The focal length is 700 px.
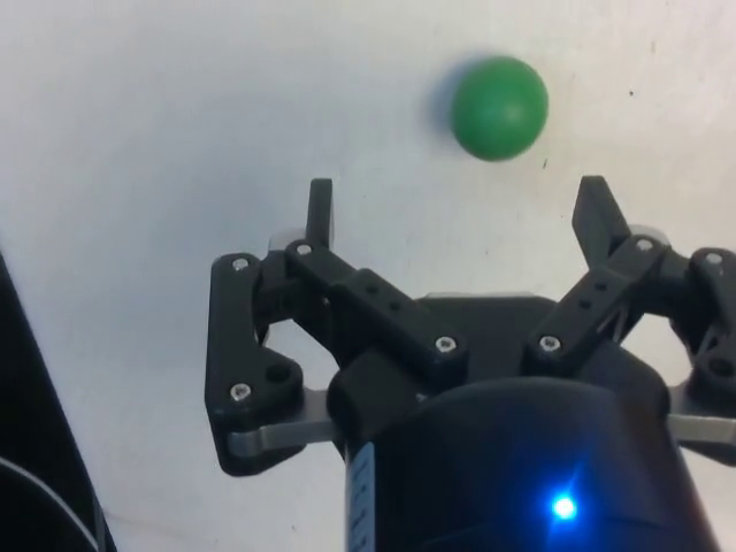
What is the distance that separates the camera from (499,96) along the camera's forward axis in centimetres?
29.3

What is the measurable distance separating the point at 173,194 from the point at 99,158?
1.57 inches

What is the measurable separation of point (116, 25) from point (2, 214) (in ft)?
0.446

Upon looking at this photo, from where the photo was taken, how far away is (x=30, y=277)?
0.416 meters

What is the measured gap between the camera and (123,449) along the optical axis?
51.7 cm

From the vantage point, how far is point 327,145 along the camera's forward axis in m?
0.351

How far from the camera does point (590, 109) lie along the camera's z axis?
1.092 feet

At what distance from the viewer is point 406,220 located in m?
0.377

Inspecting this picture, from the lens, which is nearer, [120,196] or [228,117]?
[228,117]

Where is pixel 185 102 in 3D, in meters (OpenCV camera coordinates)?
(-0.089, -0.090, 0.340)

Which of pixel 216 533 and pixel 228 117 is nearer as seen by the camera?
pixel 228 117

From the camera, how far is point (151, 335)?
1.447 feet

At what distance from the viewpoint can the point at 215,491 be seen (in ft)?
1.796

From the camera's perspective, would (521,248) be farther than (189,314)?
No

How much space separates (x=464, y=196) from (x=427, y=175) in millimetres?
23

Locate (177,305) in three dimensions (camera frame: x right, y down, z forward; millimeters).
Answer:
(-116, 10, 424)

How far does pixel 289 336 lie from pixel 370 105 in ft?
0.532

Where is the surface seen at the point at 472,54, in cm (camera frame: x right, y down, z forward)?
(4.6, -10.6, 31.9)

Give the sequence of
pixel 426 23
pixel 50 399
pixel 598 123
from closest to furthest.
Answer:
pixel 426 23, pixel 598 123, pixel 50 399

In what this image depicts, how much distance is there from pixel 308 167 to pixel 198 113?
0.059 meters

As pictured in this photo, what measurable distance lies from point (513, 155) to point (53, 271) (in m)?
0.273

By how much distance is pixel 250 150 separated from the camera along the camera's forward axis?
1.163 ft

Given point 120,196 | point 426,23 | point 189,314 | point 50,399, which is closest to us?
point 426,23
